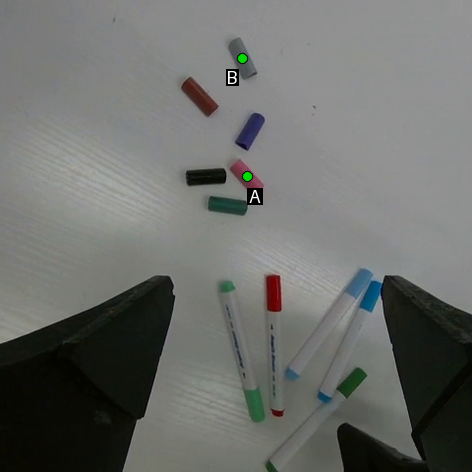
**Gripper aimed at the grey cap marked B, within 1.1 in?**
nope

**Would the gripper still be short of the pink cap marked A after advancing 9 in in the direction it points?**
nope

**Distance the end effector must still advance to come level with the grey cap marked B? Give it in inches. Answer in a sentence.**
The remaining forward travel before the fingers are even with the grey cap marked B is 9.1 in.

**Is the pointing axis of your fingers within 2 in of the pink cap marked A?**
nope

